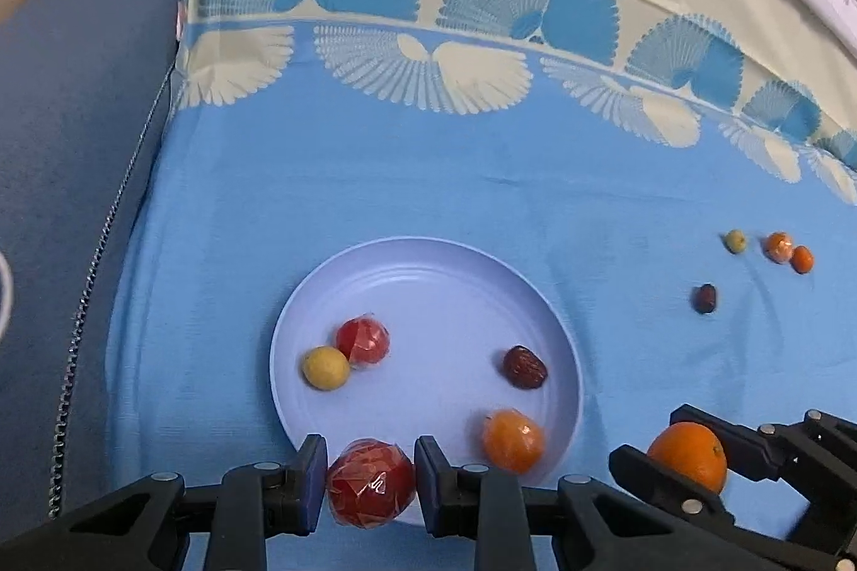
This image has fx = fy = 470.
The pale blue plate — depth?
327 mm

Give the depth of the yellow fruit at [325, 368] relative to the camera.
280 mm

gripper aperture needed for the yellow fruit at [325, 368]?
29 mm

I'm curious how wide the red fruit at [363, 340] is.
30 mm

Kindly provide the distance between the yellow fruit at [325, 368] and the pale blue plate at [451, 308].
103 mm

